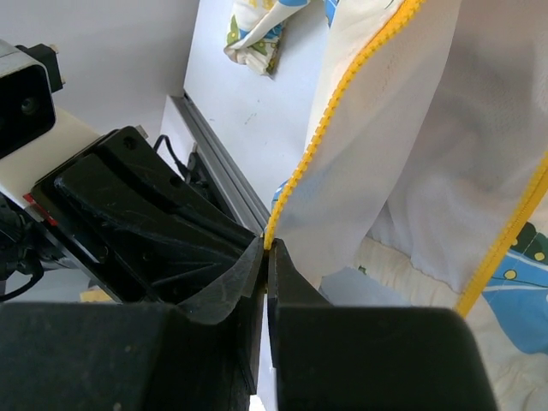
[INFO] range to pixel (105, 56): 0.575 m
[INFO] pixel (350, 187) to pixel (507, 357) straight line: 0.114 m
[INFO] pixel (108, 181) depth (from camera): 0.170 m
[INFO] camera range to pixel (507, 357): 0.163 m
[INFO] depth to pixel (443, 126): 0.193 m
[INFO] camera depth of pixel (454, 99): 0.188 m
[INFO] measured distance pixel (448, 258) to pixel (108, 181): 0.190 m
